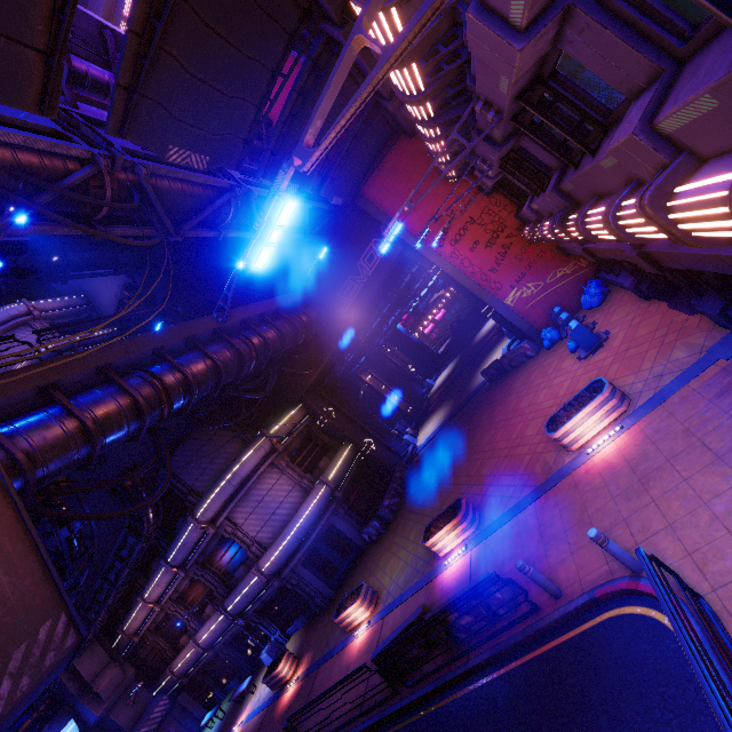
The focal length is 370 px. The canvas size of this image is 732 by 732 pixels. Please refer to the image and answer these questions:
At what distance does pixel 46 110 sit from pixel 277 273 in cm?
1906

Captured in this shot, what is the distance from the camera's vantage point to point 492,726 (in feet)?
24.2

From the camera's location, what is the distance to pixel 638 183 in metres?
5.27

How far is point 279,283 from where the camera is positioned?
2464 cm

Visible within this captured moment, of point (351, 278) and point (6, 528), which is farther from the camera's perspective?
point (351, 278)

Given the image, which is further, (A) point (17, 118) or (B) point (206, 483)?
(B) point (206, 483)

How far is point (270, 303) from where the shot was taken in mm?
19219

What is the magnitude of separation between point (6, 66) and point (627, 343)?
15.9 m

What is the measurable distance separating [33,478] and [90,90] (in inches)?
426

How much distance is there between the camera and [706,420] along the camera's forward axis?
7641 millimetres

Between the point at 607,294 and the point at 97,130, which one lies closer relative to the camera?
the point at 97,130

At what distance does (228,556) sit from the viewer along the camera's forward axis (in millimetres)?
22672

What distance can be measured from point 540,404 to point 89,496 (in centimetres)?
1995

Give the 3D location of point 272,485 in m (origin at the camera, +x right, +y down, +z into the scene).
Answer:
(-5.53, 7.09, 21.72)

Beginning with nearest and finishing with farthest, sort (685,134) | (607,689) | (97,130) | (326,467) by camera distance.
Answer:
(685,134) → (607,689) → (97,130) → (326,467)

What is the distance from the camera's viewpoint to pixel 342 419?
28.2 metres

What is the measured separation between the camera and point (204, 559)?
23.3m

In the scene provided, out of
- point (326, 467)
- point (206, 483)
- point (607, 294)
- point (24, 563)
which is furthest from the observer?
point (326, 467)

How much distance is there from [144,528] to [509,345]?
75.2 ft

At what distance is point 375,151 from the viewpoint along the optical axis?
1773 centimetres

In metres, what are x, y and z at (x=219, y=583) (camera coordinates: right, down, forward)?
(-9.27, 13.75, 23.09)

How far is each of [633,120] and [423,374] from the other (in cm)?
4091

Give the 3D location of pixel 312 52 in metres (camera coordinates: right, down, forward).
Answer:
(-1.42, -8.39, 9.78)
